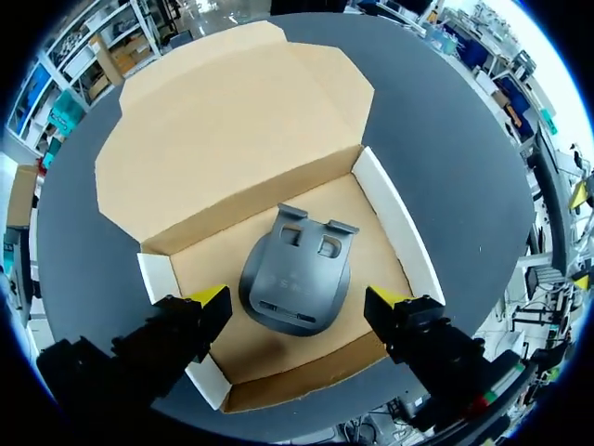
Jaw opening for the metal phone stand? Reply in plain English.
I'd say 8.3cm.
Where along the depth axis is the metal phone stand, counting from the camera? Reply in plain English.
About 12.8cm.
